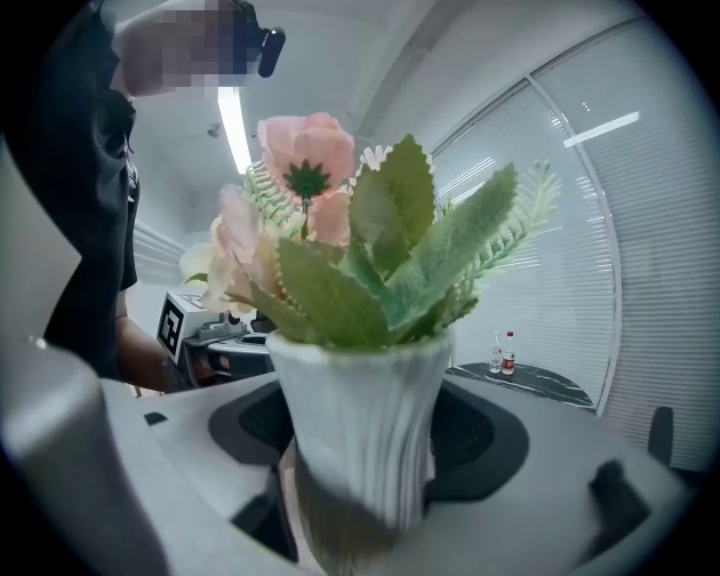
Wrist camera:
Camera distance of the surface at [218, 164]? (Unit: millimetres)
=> 1875 mm
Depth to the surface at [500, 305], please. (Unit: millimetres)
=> 931 mm
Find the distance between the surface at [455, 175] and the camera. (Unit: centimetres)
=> 113.4 cm
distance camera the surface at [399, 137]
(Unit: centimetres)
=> 161.9 cm
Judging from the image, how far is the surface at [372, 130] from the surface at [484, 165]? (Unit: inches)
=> 80.2 in
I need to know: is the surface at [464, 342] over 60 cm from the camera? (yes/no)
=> yes
